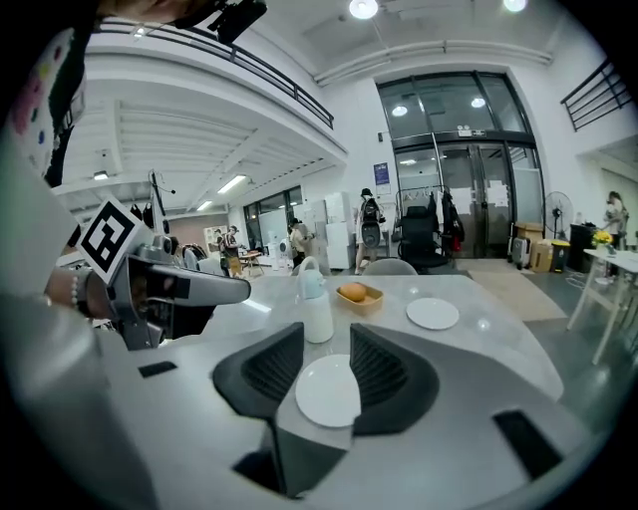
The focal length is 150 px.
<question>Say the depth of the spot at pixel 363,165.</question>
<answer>2.92m</answer>
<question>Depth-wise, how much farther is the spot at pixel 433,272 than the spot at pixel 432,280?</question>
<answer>1.55m</answer>
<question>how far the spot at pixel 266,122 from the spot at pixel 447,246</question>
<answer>3.32m</answer>
